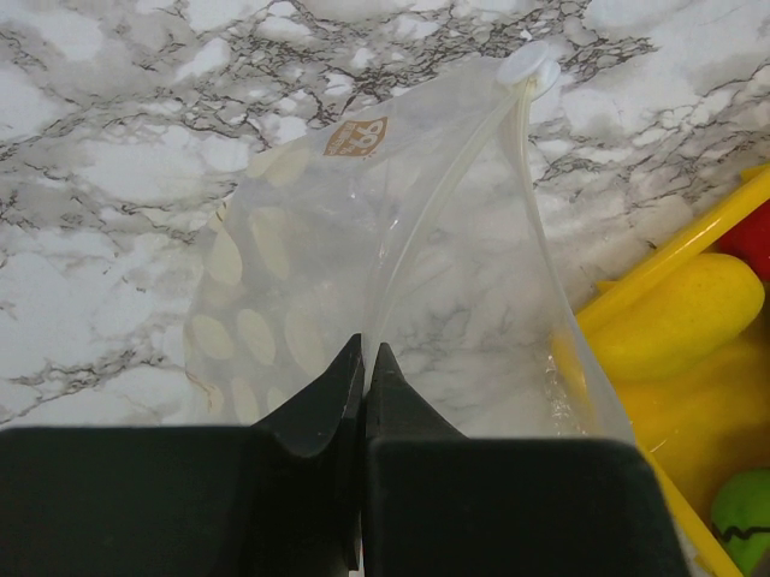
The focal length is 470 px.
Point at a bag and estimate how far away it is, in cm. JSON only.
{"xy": [448, 245], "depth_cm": 32.0}
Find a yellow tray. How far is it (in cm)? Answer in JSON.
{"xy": [702, 421], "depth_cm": 32.4}
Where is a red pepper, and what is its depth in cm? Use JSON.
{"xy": [747, 241], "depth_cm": 28.6}
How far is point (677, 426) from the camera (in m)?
0.323
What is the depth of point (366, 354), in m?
0.128
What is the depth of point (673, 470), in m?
0.324
